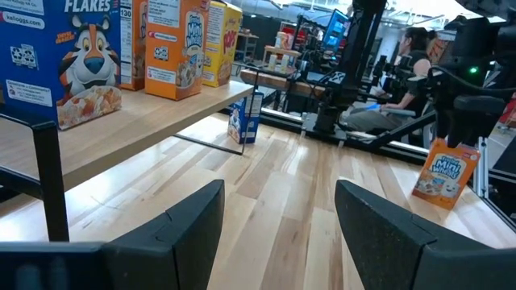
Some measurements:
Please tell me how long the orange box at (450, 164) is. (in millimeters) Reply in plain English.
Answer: close to 123 millimeters
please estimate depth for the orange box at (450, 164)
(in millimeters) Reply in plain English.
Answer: About 482 millimeters.
